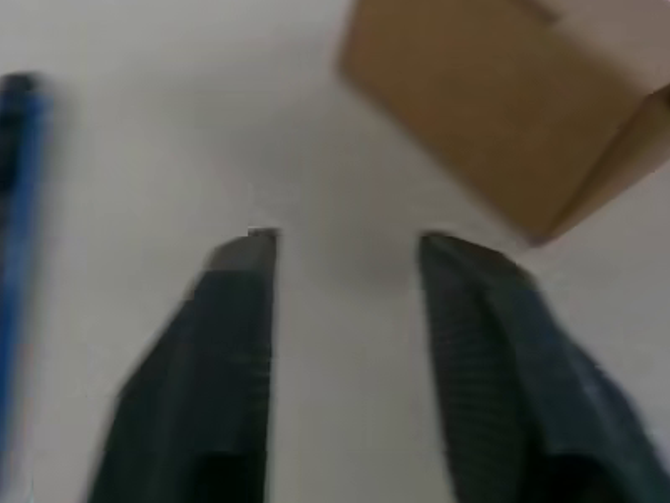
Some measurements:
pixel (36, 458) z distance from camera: 13.7 centimeters
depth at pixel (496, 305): 7.2 centimeters
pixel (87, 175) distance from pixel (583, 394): 15.2 centimeters
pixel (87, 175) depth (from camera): 18.0 centimeters
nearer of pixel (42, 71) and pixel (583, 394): pixel (583, 394)
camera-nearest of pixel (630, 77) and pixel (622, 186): pixel (630, 77)
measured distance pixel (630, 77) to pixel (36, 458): 16.3 centimeters
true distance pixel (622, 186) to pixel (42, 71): 19.1 centimeters
